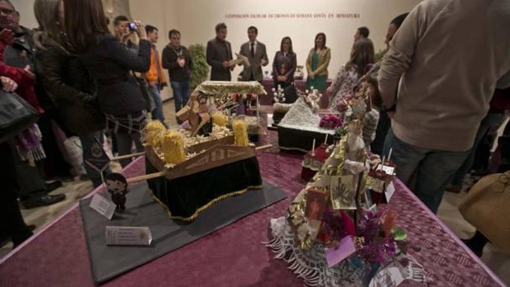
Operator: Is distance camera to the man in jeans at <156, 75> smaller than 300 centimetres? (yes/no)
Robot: no
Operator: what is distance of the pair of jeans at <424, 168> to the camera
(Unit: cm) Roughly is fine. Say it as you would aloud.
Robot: two hundred centimetres
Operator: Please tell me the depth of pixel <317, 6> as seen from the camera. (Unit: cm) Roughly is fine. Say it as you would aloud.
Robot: six hundred ninety-three centimetres
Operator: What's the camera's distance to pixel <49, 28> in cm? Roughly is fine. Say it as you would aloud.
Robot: two hundred fourteen centimetres
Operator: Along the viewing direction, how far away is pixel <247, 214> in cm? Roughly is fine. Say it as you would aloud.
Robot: one hundred sixty-four centimetres
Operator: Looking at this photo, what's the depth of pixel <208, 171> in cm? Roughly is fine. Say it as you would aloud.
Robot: one hundred sixty-six centimetres
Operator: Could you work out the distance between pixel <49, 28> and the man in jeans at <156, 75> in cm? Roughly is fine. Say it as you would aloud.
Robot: two hundred sixty-five centimetres
